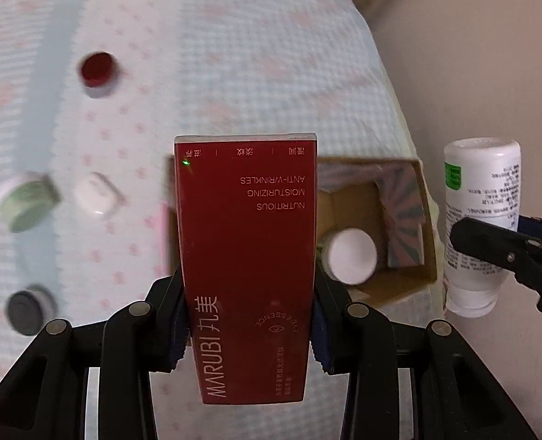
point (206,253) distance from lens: 3.4 inches
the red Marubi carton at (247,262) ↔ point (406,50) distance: 31.5 inches
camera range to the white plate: white plate not visible
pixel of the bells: not visible
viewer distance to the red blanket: red blanket not visible
